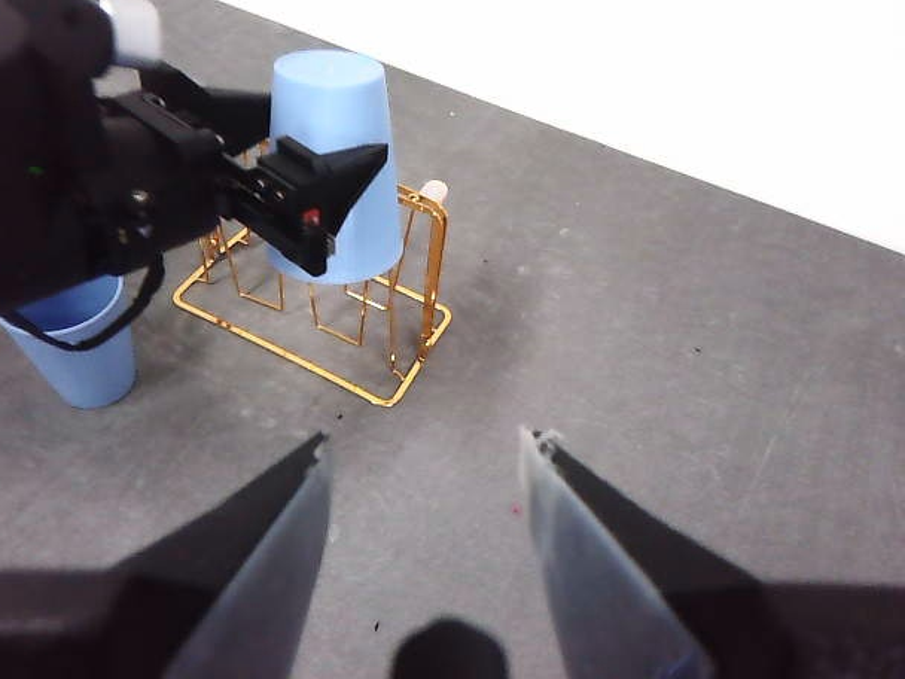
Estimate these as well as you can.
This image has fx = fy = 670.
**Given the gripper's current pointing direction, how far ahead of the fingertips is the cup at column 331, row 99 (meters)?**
0.215 m

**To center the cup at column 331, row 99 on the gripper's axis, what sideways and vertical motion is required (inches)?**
left: 2.0 in, up: 2.2 in

